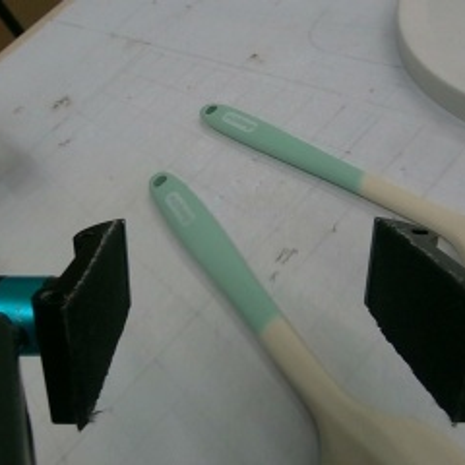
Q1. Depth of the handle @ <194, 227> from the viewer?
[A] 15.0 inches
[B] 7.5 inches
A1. [B]

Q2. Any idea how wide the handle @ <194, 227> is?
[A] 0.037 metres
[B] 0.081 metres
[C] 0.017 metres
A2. [C]

